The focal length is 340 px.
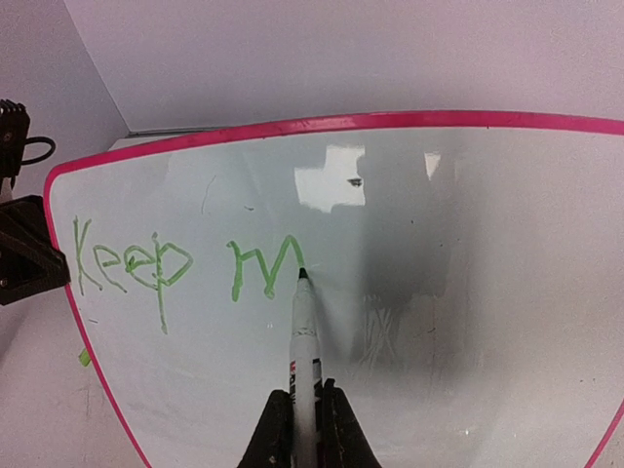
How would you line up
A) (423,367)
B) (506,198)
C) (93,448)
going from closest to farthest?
(506,198) → (423,367) → (93,448)

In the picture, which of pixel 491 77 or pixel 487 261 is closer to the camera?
pixel 487 261

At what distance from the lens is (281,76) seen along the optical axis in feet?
1.78

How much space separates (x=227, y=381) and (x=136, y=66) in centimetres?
70.0

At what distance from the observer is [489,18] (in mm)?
342

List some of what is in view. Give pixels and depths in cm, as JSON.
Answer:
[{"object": "white marker", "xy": [304, 341], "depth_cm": 10.9}]

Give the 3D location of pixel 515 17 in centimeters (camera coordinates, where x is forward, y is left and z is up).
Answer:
(32.4, -28.4, 29.3)

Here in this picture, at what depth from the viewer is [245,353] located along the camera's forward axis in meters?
0.16

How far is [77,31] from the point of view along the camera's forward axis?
54.9 cm

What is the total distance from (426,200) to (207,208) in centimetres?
9.1

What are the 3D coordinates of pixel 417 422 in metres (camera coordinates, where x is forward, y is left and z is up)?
(0.157, -0.062, -0.103)

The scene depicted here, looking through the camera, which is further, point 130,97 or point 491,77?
point 130,97

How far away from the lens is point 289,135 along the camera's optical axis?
12.7cm

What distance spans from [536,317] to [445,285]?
0.177 feet

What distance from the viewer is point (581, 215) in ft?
0.37

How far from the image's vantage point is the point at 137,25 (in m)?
0.52

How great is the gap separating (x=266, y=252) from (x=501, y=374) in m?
0.13

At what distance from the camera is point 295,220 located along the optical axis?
13.7 cm
